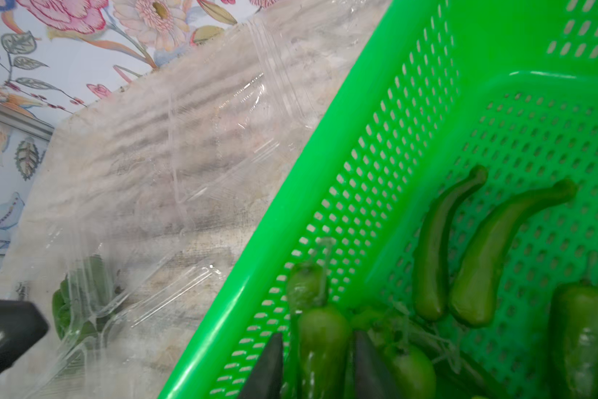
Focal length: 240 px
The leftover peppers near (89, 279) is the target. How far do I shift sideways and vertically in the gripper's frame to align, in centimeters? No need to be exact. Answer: Shift 34 cm to the left and 16 cm down.
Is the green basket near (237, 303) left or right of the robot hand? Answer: Left, judging by the image.
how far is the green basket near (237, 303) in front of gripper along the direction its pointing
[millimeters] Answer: About 28 mm along the axis.
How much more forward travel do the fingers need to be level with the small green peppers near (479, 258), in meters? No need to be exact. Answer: 0.04 m along the approach axis.
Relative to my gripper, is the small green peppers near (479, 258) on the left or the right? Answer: Hmm, right.
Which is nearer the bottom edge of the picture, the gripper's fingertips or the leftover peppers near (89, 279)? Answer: The gripper's fingertips are closer to the bottom edge than the leftover peppers near (89, 279).
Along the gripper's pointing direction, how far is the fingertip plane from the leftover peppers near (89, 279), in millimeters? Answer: About 218 mm.
